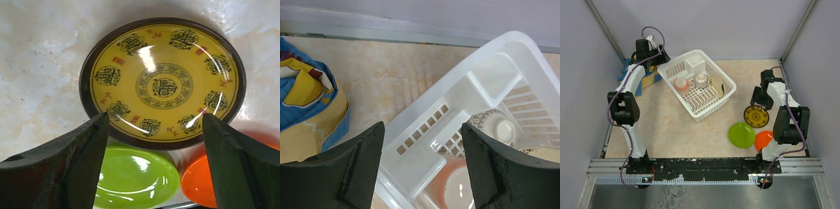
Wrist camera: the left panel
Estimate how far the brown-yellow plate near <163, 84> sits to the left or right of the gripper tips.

Right 0.5 cm

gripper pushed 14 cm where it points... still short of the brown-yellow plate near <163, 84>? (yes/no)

No

